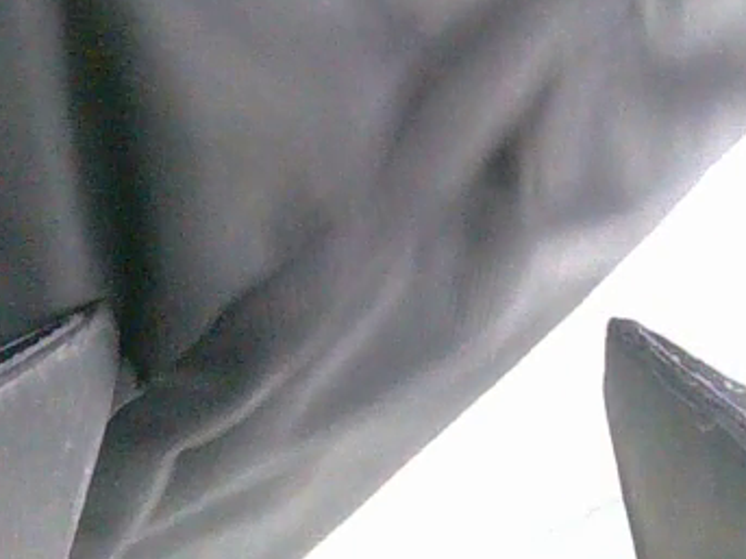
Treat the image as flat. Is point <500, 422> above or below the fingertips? below
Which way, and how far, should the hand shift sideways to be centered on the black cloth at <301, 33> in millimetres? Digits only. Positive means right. -9
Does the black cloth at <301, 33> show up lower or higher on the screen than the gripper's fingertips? higher
